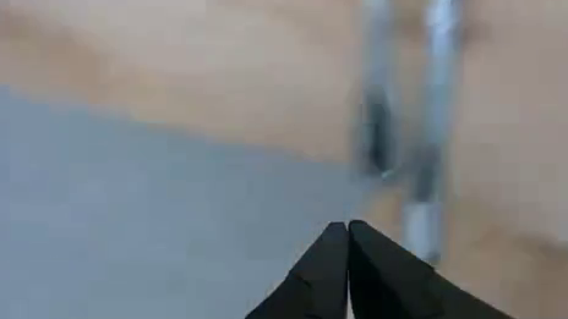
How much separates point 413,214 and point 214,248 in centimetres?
9.3

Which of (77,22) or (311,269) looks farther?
(77,22)

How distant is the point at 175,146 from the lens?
0.19 meters

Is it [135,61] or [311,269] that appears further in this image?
[135,61]

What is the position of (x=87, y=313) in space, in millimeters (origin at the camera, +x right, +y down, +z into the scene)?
(-106, 83, 217)

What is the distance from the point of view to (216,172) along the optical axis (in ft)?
0.60

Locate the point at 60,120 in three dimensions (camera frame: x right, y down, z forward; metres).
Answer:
(-0.109, -0.019, 0.200)

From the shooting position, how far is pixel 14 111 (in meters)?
0.21

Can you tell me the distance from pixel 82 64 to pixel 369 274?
6.80 inches

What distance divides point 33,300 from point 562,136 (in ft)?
0.89

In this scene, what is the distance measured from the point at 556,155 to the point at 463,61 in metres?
0.05

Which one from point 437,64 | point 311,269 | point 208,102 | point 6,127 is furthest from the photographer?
point 6,127

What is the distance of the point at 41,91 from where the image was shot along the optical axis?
7.88 inches

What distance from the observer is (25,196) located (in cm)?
21.4

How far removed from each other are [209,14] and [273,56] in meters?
0.03

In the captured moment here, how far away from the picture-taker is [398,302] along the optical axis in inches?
2.46

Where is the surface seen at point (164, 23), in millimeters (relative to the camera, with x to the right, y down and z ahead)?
(-52, -59, 179)

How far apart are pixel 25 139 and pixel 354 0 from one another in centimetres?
17.5

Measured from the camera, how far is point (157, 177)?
19.2 centimetres

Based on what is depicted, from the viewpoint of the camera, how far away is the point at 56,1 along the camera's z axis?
0.19m

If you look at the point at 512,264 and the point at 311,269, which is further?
the point at 512,264

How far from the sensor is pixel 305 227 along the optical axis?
17.8 centimetres

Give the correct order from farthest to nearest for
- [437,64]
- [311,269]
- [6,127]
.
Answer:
1. [6,127]
2. [437,64]
3. [311,269]
